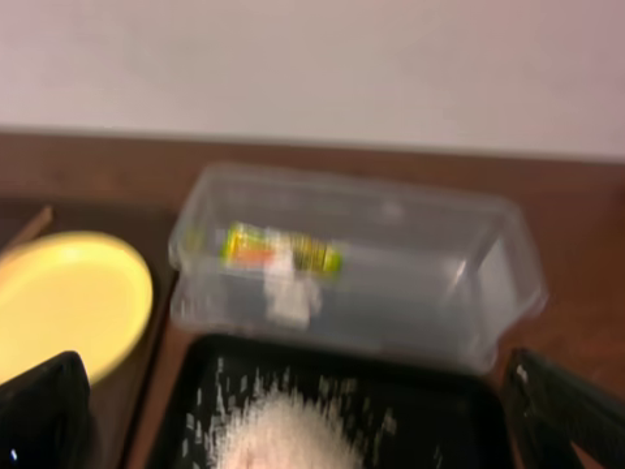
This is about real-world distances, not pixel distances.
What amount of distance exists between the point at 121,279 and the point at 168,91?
0.290 m

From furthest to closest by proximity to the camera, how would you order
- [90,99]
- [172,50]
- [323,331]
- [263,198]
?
[90,99] > [172,50] > [263,198] > [323,331]

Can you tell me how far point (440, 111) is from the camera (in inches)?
24.02

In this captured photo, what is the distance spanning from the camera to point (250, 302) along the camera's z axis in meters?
0.402

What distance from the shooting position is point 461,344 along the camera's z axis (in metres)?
0.418

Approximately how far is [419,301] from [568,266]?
200 millimetres

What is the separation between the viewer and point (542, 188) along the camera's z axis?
615 millimetres

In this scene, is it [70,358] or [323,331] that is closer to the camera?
[70,358]

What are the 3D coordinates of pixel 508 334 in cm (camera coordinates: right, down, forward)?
(19.7, 10.1, 43.9)

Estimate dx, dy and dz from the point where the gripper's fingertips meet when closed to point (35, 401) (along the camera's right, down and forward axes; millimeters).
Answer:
(-45, -4, -21)

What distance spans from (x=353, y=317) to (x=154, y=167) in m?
0.353

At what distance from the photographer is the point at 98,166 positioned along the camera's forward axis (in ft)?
1.883

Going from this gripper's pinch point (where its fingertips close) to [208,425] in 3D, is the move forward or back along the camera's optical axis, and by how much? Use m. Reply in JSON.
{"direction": "forward", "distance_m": 0.251}

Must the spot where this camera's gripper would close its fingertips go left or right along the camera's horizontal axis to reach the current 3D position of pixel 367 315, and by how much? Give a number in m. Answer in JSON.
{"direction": "right", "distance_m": 0.061}

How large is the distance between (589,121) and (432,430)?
512mm

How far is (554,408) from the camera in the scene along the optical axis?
81 millimetres

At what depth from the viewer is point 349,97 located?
59.3 cm

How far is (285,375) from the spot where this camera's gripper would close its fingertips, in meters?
0.303

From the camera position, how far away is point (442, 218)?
0.444m

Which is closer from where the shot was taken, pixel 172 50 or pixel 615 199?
pixel 172 50

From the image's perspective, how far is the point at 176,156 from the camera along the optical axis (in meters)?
0.601

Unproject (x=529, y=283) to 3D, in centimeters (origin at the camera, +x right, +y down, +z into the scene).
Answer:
(17.7, 4.0, 35.7)

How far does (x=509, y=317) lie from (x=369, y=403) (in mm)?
140

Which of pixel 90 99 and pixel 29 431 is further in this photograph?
pixel 90 99

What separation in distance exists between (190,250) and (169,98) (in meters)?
0.321

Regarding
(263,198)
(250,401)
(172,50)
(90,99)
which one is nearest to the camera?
(250,401)

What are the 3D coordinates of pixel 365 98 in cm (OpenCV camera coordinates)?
(7.3, -19.0, 59.5)
